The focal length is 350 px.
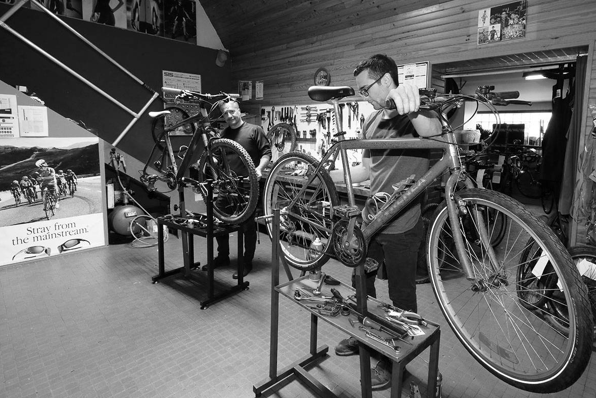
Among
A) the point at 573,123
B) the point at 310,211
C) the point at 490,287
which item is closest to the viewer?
the point at 490,287

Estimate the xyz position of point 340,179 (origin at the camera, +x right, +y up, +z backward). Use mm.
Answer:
(351, 164, -2945)

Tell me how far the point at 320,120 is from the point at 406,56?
4.25 feet

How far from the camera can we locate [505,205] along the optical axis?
3.88ft

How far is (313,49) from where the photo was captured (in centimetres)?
454

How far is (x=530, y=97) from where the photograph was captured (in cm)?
895

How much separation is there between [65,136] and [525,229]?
437 cm

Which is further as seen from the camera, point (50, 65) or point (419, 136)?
point (50, 65)

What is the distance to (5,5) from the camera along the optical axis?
3.99 meters

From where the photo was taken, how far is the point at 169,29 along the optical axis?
529 cm

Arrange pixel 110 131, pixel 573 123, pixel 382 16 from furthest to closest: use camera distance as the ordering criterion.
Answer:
pixel 110 131 > pixel 382 16 > pixel 573 123

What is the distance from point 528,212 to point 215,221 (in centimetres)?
241

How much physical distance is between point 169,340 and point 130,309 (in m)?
0.61

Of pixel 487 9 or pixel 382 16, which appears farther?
pixel 382 16

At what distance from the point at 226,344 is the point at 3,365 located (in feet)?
4.21

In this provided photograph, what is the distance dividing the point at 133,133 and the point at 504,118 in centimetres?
961

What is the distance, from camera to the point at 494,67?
135 inches

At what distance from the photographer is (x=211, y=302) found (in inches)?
113

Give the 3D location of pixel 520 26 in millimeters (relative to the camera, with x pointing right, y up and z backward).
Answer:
(1774, 1377, -2822)

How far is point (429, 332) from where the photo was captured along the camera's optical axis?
140 cm

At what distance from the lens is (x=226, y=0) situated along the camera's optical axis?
5.05 metres

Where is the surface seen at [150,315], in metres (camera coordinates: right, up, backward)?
(-1.10, -0.88, -2.67)

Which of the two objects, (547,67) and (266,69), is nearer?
(547,67)
